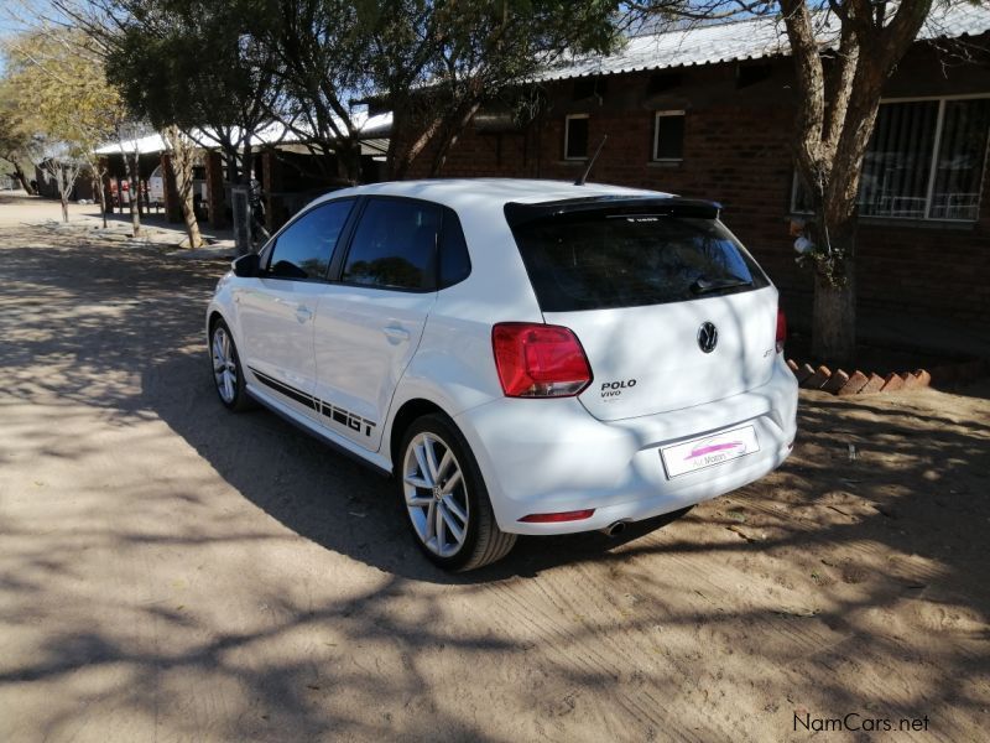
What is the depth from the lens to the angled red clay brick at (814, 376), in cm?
651.6
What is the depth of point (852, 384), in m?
6.348
